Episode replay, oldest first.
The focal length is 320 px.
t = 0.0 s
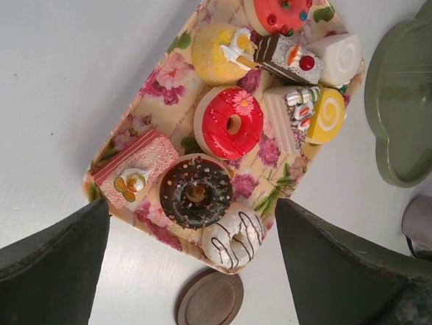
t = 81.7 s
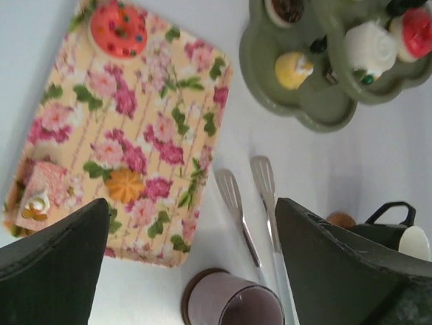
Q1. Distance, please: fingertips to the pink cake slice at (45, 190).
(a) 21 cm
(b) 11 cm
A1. a

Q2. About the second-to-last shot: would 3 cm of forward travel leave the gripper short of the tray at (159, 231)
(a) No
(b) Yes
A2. b

